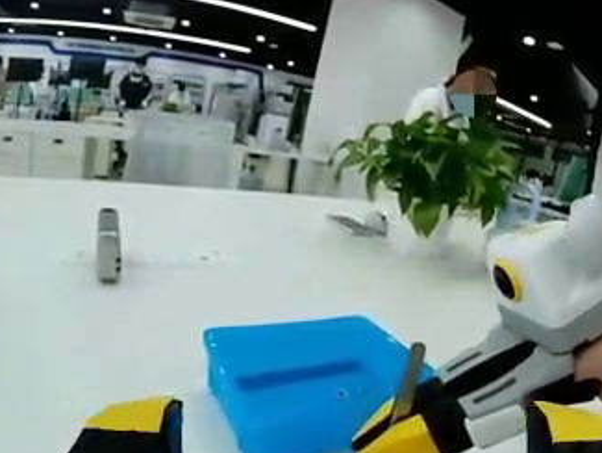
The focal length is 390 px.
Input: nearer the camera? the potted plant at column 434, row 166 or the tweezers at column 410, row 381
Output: tweezers
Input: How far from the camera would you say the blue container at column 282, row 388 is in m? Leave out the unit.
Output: 0.33
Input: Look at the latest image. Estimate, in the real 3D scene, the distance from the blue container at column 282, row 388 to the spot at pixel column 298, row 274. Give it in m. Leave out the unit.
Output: 0.31
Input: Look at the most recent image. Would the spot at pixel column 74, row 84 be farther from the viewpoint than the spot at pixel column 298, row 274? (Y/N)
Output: Y
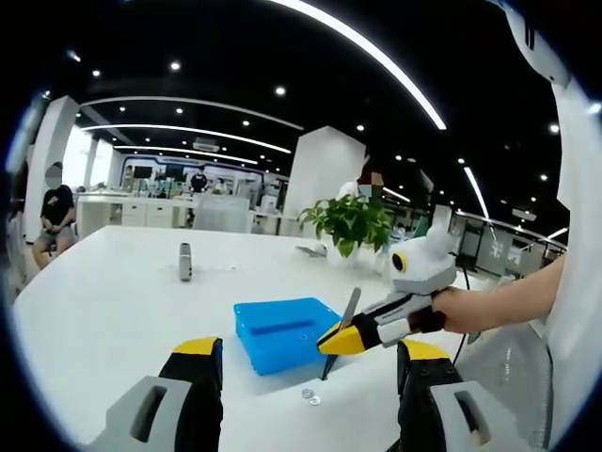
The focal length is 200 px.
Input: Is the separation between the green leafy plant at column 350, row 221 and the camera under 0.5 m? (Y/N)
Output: N
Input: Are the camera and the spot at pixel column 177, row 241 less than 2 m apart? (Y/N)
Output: Y
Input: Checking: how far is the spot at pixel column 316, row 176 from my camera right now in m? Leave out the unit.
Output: 3.04
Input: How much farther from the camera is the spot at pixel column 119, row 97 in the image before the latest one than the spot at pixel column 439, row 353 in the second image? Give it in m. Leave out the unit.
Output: 4.66
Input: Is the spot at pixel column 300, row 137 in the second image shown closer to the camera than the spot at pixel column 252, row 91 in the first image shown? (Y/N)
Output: Y
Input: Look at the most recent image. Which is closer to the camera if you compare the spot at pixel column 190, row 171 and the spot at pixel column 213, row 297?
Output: spot at pixel column 213, row 297
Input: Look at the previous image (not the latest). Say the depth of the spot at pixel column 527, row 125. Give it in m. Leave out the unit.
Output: 4.22
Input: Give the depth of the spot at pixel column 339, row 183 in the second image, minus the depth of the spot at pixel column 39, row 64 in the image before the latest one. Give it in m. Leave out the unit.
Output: -0.64
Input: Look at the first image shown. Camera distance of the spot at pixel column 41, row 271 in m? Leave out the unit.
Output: 0.45
